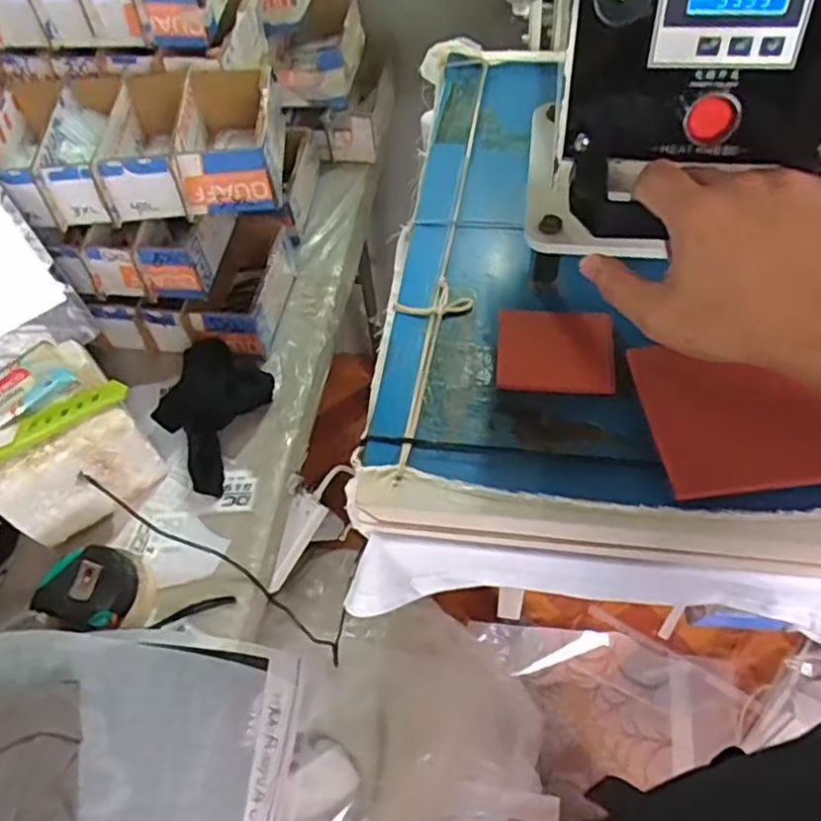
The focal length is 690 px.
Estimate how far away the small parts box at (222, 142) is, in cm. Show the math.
Edges: (232, 69), (232, 211)
Actual size ≈ 15.2 cm
Apparent size = 211 − 69 = 142 px
Depth = focal length × actual size / apparent size = 690 × 15.2 / 142 = 73.9 cm
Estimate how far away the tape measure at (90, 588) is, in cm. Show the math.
Edges: (35, 590), (138, 590)
Actual size ≈ 9.4 cm
Apparent size = 138 − 35 = 103 px
Depth = focal length × actual size / apparent size = 690 × 9.4 / 103 = 63.0 cm
